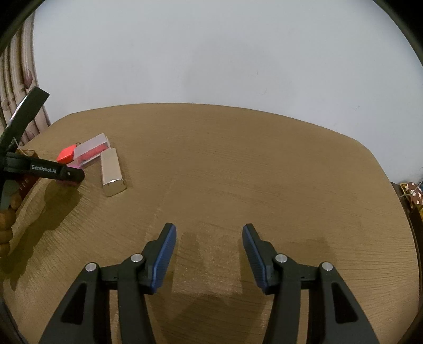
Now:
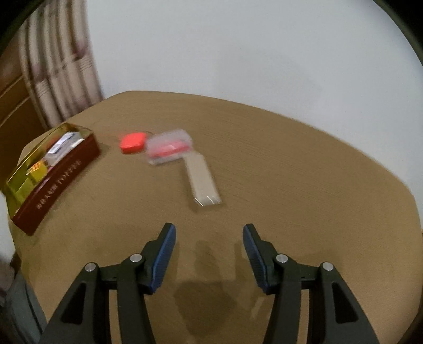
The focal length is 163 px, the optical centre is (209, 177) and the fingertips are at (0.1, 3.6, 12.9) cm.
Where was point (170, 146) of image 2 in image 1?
[92, 149]
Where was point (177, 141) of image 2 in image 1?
[98, 144]
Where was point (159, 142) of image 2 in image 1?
[83, 148]
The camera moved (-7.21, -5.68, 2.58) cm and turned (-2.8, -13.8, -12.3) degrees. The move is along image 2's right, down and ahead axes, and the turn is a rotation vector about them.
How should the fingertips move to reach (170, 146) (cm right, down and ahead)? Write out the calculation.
In image 1: (92, 149)
Lens distortion: too large to triangulate
Estimated depth ≈ 23.6 cm
Right of the camera ≈ -5.8 cm
Down from the camera ≈ -4.6 cm
Offset = (right, down, depth) − fingertips = (-5.8, -4.6, 23.6) − (0.1, 3.6, 12.9) = (-5.9, -8.2, 10.7) cm
Between the fingers? no
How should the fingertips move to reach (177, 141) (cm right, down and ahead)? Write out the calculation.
In image 1: (98, 144)
Lens distortion: too large to triangulate
Estimated depth ≈ 24.3 cm
Right of the camera ≈ -5.0 cm
Down from the camera ≈ -5.5 cm
Offset = (right, down, depth) − fingertips = (-5.0, -5.5, 24.3) − (0.1, 3.6, 12.9) = (-5.1, -9.1, 11.4) cm
Between the fingers? no
